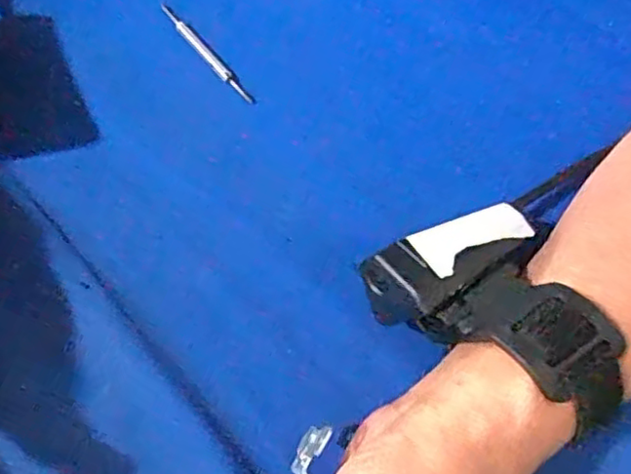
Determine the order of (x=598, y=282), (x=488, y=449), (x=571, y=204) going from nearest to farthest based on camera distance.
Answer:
(x=488, y=449), (x=598, y=282), (x=571, y=204)

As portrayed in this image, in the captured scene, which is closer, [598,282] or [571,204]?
[598,282]

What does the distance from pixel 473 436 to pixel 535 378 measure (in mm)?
31

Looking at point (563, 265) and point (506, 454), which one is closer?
point (506, 454)

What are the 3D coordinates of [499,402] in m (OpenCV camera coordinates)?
(0.061, 0.056, 0.223)

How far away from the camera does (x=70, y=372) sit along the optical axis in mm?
264

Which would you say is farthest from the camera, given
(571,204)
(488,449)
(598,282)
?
(571,204)

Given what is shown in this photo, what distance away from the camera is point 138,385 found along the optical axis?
275 mm

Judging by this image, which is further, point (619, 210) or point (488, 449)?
point (619, 210)

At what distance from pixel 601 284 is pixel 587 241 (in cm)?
2.5

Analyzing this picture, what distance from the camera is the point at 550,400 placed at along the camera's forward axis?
0.23m

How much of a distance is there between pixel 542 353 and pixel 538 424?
0.02 meters

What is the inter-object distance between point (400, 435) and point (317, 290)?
4.20 inches

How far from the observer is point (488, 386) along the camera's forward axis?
229 mm

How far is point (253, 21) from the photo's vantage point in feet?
1.24

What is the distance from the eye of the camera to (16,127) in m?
0.29

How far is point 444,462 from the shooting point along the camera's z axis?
20.7 cm

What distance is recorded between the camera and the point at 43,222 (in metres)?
0.28

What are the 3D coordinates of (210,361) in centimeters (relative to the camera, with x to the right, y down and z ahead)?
(-4.9, 5.7, 28.9)

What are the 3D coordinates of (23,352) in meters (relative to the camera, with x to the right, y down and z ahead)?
(-0.124, 0.049, 0.259)

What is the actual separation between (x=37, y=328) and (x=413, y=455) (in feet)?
0.54

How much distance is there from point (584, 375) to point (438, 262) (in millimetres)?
63

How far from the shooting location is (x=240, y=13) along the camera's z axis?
14.80 inches
